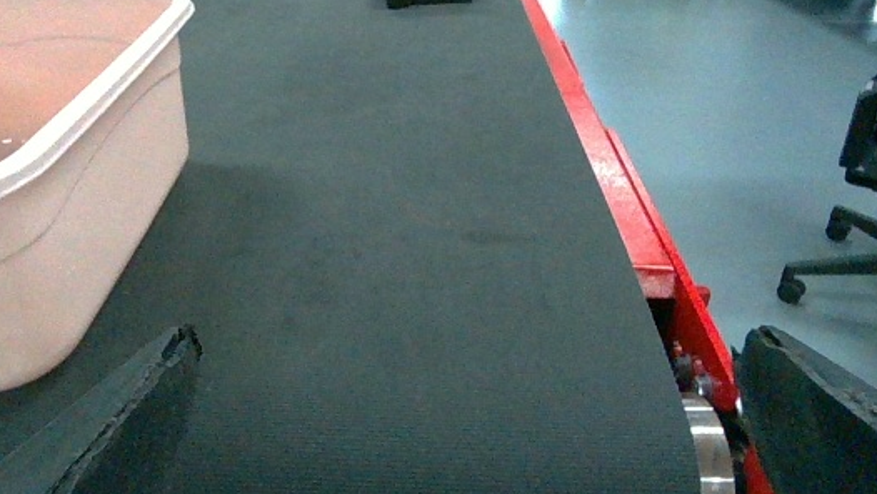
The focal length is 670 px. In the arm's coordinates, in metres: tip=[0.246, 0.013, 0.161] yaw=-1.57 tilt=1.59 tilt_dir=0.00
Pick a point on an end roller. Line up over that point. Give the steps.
End roller: pixel (709, 449)
Spot straight below the gripper: below the picture
Error right in the picture ≈ 0.152 m
Error up in the picture ≈ 0.167 m
Picture right, in the arm's axes = (cos(yaw), sin(yaw)) = (cos(-1.57), sin(-1.57)) = (0.001, -1.000)
Picture up, in the arm's axes = (-sin(yaw), cos(yaw)) = (1.000, 0.001)
Move = error right × picture right + error up × picture up = 0.152 × (0.001, -1.000) + 0.167 × (1.000, 0.001) = (0.167, -0.152) m
New position = tip + move = (0.246, 0.013) + (0.167, -0.152) = (0.413, -0.139) m
Length of the move = √(0.167² + (-0.152)²) = 0.226 m
Lined up to begin with (within 0.02 m)? 0.226 ≥ 0.02, so no
